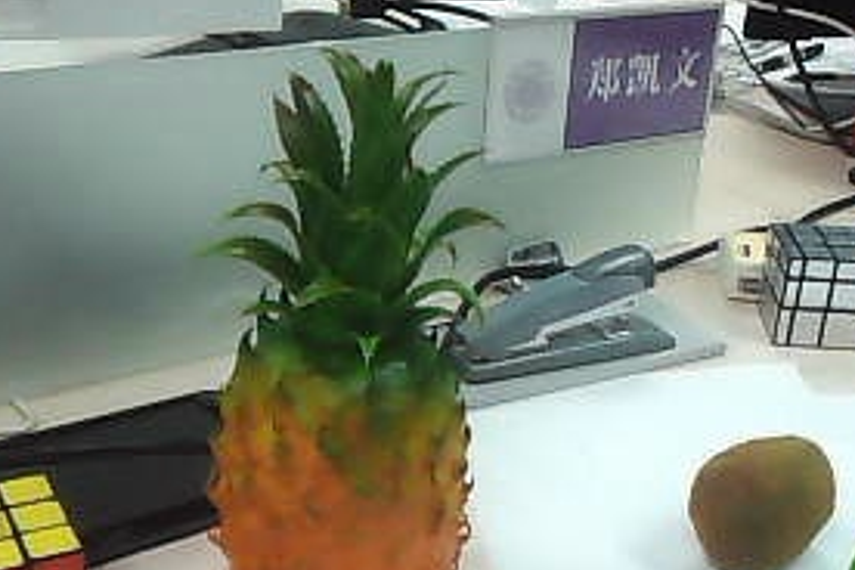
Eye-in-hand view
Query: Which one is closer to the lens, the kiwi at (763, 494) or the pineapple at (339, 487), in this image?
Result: Of the two, the kiwi at (763, 494) and the pineapple at (339, 487), the one nearest the camera is the pineapple.
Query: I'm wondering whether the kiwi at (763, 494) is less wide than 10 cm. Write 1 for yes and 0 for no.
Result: 1
